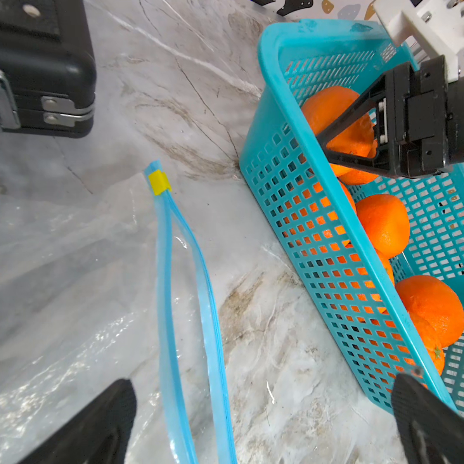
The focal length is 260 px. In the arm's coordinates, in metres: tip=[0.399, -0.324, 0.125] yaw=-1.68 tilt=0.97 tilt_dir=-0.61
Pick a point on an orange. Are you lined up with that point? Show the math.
Orange: at (430, 299)
Going straight down, the gripper lands at: (174, 367)
Error right in the picture ≈ 0.243 m
Error up in the picture ≈ 0.054 m
Picture right, in the arm's axes = (cos(yaw), sin(yaw)) = (cos(-1.68), sin(-1.68)) = (-0.109, -0.994)
Picture up, in the arm's axes = (-sin(yaw), cos(yaw)) = (0.994, -0.109)
Move = error right * picture right + error up * picture up = 0.243 * (-0.109, -0.994) + 0.054 * (0.994, -0.109) = (0.027, -0.247) m
Target = tip + move = (0.399, -0.324) + (0.027, -0.247) = (0.426, -0.571) m
Distance to move = sqrt(0.027^2 + (-0.247)^2) = 0.248 m
Lined up (within 0.02 m)? 0.248 >= 0.02, so no
